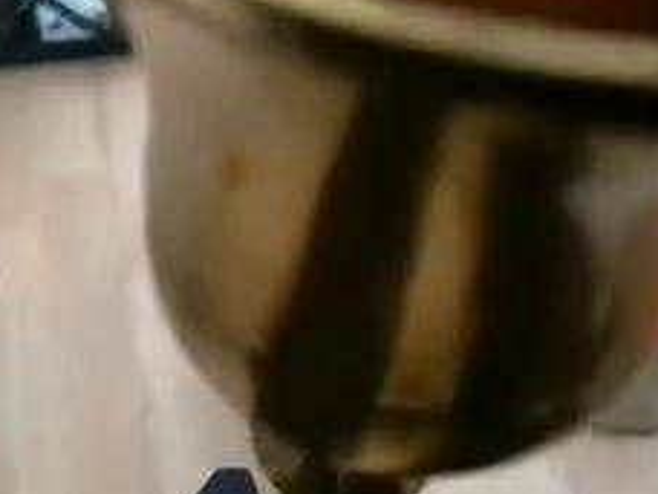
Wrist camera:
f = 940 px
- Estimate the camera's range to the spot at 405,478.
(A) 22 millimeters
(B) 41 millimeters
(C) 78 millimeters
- (C)
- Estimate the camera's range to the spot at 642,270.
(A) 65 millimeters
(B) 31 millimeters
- (A)
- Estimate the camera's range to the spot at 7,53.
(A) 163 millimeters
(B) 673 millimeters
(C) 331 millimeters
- (B)
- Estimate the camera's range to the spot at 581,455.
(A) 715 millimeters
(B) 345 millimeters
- (B)
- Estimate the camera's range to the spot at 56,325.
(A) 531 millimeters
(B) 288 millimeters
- (A)
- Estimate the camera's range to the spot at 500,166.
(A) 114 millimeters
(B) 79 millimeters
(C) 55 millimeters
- (C)
